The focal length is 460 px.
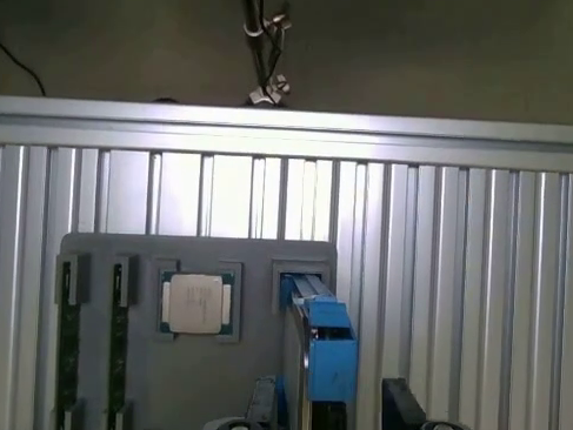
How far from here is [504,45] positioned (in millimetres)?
1205

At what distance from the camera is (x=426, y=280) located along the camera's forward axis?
0.354m

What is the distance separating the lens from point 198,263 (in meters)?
0.343

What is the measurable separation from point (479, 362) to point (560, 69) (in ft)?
3.767

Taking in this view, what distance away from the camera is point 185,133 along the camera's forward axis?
35.5 cm

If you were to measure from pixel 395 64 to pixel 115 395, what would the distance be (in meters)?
1.089

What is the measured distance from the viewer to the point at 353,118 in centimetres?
35.6

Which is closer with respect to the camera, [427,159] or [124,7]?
[427,159]

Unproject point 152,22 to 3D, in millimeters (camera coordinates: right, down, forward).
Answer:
(-345, -495, 1185)

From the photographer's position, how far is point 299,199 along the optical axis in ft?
1.164

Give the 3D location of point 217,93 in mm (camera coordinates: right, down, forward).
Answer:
(-177, -312, 1185)

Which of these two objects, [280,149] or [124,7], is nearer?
[280,149]

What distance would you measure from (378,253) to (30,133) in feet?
0.919

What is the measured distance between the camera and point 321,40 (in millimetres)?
1189

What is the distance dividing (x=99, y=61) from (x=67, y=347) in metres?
1.033

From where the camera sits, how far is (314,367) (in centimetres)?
19.2

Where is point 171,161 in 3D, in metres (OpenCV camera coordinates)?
(-0.088, -0.041, 0.353)

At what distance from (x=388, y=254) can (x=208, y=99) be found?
3.062 ft

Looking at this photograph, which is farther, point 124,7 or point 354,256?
point 124,7

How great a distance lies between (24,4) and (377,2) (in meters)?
0.908

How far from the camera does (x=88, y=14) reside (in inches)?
46.50
